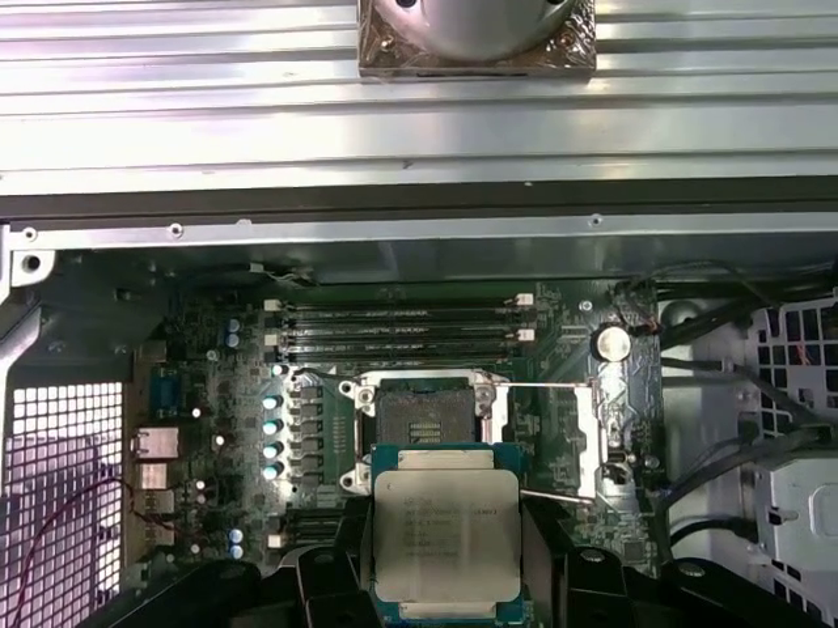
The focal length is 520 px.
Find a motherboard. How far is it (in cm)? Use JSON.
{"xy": [271, 391], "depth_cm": 31.5}
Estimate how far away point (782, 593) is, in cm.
30.0
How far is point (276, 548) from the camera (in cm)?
29.5
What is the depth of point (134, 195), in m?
0.171
